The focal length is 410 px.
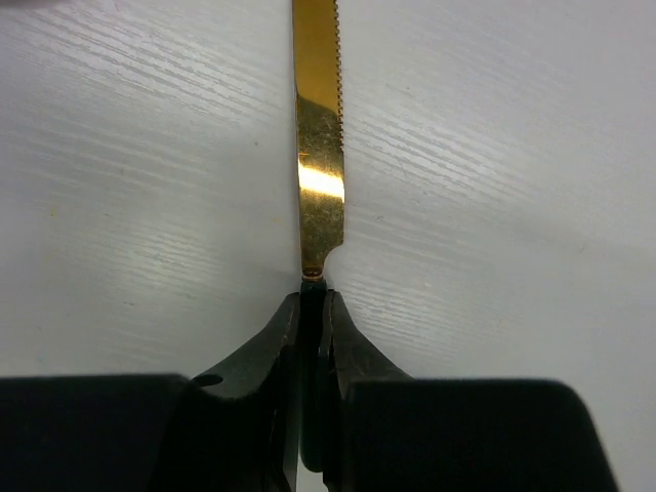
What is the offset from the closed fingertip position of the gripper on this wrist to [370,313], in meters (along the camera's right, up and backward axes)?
(0.021, -0.006, -0.008)

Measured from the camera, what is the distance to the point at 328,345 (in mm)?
95

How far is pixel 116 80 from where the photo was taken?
0.123 meters

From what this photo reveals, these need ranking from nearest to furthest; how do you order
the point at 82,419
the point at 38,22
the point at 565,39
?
the point at 82,419
the point at 38,22
the point at 565,39

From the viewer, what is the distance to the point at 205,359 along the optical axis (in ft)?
0.500

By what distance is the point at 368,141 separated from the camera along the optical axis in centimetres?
13.9

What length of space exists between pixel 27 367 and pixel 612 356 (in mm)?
238

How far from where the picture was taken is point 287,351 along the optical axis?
3.59 inches

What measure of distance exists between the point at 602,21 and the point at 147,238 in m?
0.174

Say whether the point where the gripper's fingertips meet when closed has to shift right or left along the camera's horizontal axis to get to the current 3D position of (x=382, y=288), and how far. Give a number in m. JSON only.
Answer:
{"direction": "right", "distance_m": 0.025}

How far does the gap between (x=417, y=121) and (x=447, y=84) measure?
1.6cm

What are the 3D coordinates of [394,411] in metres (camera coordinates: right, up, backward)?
(0.005, -0.013, -0.031)

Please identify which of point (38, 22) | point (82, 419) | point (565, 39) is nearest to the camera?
point (82, 419)

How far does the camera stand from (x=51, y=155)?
0.126 meters

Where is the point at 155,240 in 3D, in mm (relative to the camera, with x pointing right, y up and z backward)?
(-60, 3, -138)

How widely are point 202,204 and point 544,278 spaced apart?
0.136 m

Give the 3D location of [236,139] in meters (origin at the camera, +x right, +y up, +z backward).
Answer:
(-0.031, 0.036, -0.133)

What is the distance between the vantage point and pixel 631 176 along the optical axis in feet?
0.513

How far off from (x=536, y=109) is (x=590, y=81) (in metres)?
0.022

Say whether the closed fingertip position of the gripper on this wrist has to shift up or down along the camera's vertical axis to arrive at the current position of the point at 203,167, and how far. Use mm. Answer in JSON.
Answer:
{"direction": "up", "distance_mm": 46}

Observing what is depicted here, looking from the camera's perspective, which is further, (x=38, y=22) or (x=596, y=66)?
(x=596, y=66)

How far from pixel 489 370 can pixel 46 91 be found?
190mm

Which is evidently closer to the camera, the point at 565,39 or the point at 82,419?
the point at 82,419

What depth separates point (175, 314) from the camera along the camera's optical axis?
0.479 feet

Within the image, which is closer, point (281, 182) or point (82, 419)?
point (82, 419)

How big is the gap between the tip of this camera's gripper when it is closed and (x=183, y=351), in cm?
5.3

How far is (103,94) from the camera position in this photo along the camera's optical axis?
12.4 cm
